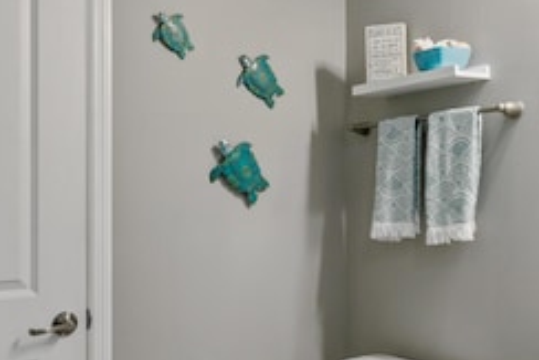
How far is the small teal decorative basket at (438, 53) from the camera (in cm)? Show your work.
Opposite edges: (411, 55), (472, 55)
Actual size ≈ 18.3 cm
Size in pixels = 472 - 411 = 61 px
Focal length ≈ 650 px
Depth = focal length * actual size / size in pixels = 650 * 18.3 / 61 = 195.0 cm
